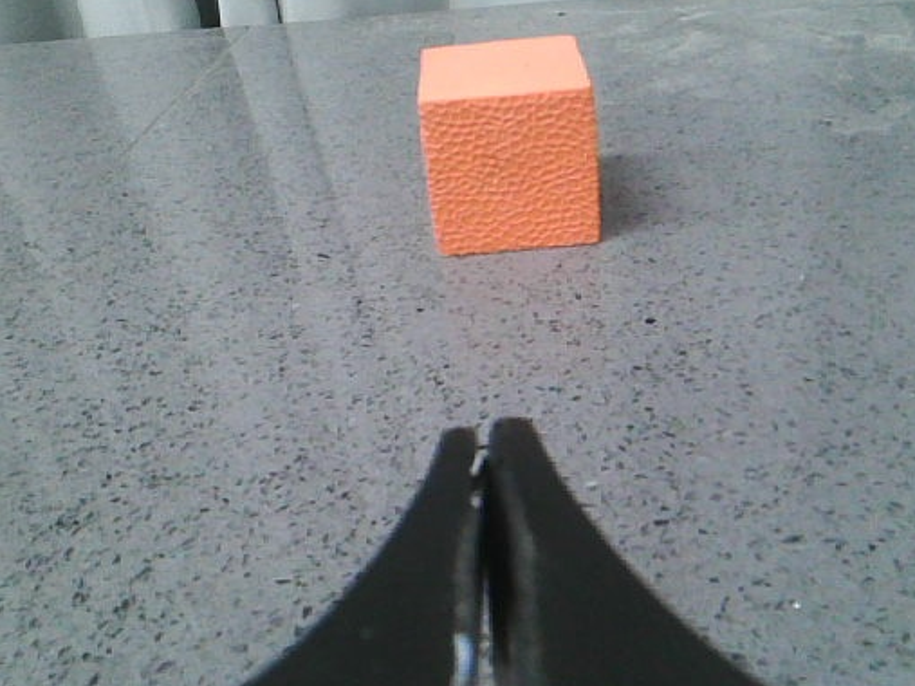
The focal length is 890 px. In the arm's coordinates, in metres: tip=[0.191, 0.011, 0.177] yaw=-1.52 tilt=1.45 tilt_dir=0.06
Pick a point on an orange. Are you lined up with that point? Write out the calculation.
Orange: at (508, 143)
Going straight down, the gripper lands: below the picture
Gap right in the picture ≈ 0.001 m
Gap up in the picture ≈ 0.193 m
Picture right, in the arm's axes = (cos(yaw), sin(yaw)) = (cos(-1.52), sin(-1.52)) = (0.051, -0.999)
Picture up, in the arm's axes = (-sin(yaw), cos(yaw)) = (0.999, 0.051)
Move = gap right × picture right + gap up × picture up = 0.001 × (0.051, -0.999) + 0.193 × (0.999, 0.051) = (0.193, 0.009) m
Goal = tip + move = (0.191, 0.011) + (0.193, 0.009) = (0.384, 0.020) m
Length of the move = √(0.193² + 0.009²) = 0.193 m
Lined up (within 0.02 m)? 0.193 ≥ 0.02, so no
